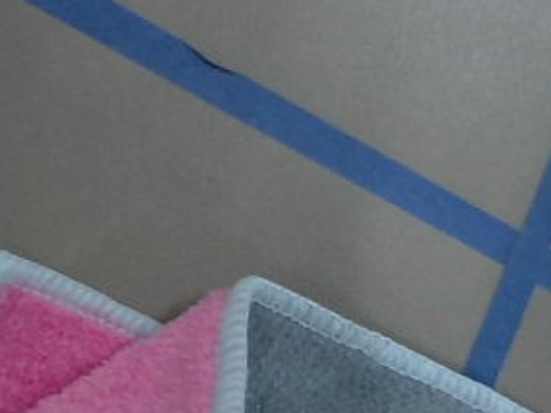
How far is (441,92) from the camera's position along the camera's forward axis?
228 mm

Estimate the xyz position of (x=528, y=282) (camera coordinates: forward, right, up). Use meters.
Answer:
(0.233, 0.065, -0.019)

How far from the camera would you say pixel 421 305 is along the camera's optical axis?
0.735ft

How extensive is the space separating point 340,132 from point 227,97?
29 mm

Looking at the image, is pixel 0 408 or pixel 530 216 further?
pixel 530 216

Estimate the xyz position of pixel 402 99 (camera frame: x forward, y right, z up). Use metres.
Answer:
(0.225, 0.032, 0.027)

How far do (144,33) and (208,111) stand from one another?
0.076 ft

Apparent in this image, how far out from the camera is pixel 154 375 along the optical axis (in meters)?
0.190

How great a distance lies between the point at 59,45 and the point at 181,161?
0.124 feet

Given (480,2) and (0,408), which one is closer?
(0,408)

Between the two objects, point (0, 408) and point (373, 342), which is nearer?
point (0, 408)

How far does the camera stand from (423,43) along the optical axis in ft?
0.747

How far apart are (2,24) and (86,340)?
0.072 m

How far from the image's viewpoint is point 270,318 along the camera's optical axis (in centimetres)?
20.9

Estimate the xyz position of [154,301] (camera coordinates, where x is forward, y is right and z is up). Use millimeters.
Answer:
(204, -27, -21)

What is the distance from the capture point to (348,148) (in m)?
0.220

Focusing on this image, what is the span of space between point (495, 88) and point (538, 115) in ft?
0.046

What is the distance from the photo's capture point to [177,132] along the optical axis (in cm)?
20.8

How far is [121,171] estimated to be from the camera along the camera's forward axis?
20.4 cm

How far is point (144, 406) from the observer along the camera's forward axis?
0.184 m

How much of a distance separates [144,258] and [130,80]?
0.134 ft
